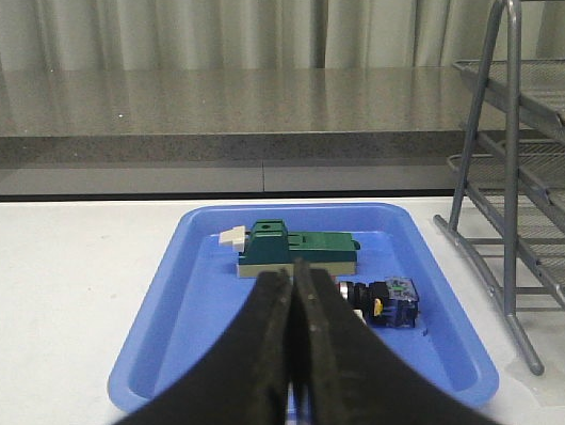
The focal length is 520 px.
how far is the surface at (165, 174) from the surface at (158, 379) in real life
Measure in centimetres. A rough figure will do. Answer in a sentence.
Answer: The 3D distance between the surface at (158, 379) and the surface at (165, 174) comes to 38 cm.
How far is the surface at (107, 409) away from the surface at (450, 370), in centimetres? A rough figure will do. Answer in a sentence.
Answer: The vector from the surface at (107, 409) to the surface at (450, 370) has a length of 25 cm.
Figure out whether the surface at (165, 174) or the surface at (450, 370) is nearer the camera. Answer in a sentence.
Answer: From the camera's viewpoint, the closer of the surface at (450, 370) and the surface at (165, 174) is the surface at (450, 370).
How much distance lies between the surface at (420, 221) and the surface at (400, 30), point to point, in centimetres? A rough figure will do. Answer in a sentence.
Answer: The surface at (420, 221) and the surface at (400, 30) are 73 cm apart.
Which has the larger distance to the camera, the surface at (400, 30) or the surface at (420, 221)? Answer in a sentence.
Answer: In terms of distance to the camera, between the surface at (400, 30) and the surface at (420, 221) the larger belongs to the surface at (400, 30).
